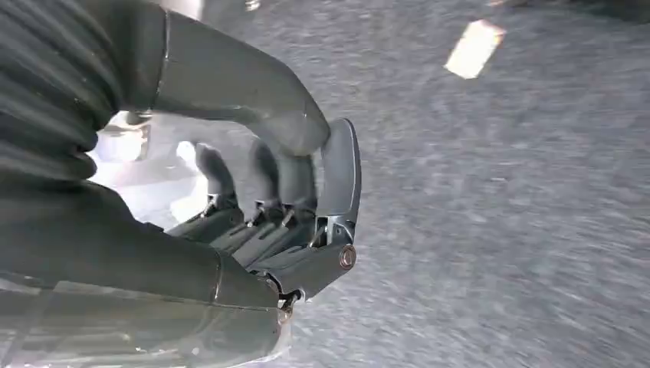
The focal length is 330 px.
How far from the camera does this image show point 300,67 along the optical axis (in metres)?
0.985

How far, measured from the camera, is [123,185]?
1.198 m

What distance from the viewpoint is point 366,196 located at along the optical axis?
2.730ft
